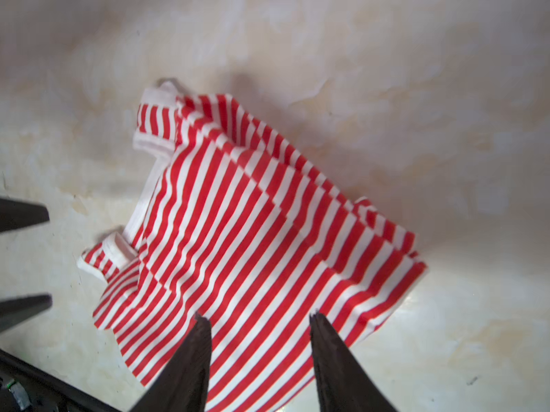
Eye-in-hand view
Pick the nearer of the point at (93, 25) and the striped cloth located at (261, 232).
striped cloth located at (261, 232)
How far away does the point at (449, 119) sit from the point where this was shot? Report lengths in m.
0.119
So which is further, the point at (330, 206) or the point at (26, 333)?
point at (26, 333)
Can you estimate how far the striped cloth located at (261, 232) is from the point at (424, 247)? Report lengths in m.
0.091
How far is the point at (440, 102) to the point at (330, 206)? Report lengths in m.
0.073
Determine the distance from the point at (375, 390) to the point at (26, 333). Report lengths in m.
0.472
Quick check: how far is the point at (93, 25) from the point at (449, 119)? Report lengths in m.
0.275
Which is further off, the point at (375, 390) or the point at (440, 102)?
point at (440, 102)
